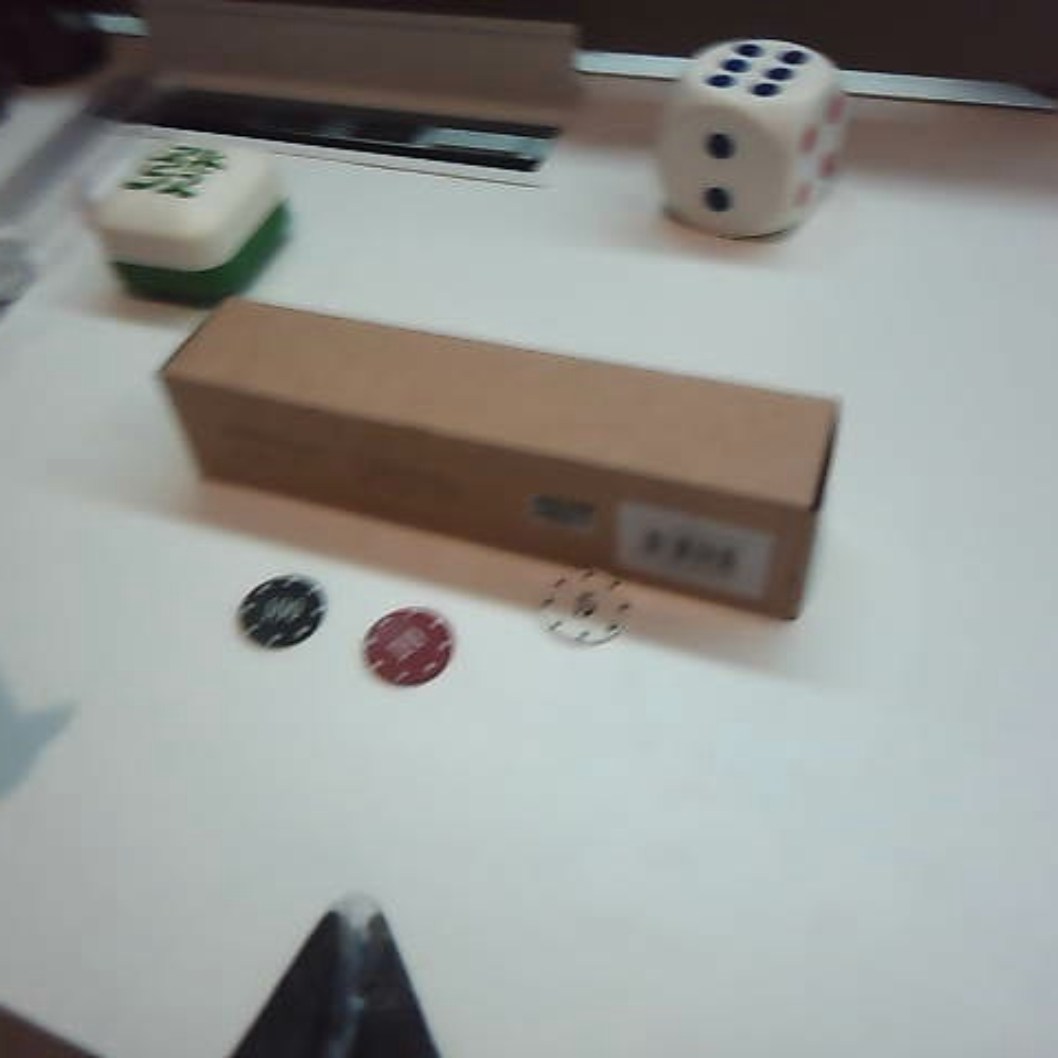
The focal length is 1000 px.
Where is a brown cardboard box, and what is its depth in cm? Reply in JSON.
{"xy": [682, 483], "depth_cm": 38.1}
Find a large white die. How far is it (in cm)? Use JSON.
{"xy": [754, 115], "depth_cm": 53.6}
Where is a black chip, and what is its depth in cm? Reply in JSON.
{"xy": [285, 607], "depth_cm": 44.6}
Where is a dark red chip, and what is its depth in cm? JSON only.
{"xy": [406, 644], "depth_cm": 42.4}
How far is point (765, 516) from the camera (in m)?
0.376
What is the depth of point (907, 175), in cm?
61.5
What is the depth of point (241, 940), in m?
0.351
